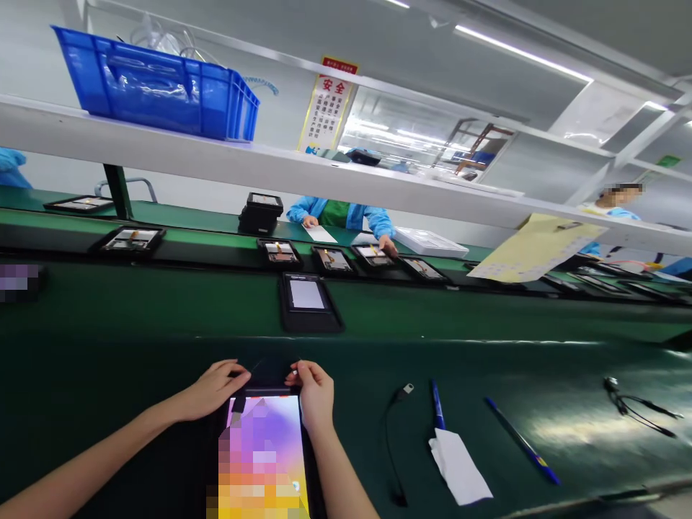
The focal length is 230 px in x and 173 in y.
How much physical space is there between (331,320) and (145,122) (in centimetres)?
67.4

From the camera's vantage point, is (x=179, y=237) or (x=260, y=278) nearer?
(x=260, y=278)

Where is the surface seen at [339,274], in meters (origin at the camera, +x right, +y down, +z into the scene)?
(-0.029, 0.073, 0.876)

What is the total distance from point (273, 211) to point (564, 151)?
101.75 inches

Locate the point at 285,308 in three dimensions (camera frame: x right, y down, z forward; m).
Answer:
(-0.164, 0.176, 0.592)

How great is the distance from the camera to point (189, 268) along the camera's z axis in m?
0.625

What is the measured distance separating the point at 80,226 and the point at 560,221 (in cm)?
126.6

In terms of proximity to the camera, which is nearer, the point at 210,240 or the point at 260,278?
the point at 260,278

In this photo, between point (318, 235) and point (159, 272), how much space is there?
79.8cm

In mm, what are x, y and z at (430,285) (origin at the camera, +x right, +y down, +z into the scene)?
(333, 143, 1037)

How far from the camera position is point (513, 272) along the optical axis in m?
0.528

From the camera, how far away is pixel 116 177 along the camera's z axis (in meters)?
0.649

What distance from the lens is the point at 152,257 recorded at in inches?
24.62

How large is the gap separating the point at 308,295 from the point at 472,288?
82.1 centimetres

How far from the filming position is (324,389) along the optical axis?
1.187 feet

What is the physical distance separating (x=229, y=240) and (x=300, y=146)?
1.643 metres

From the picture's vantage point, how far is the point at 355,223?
1.536 m

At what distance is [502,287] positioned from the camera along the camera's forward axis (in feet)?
4.265

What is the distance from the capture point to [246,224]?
37.97 inches

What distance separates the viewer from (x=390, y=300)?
79.5 cm
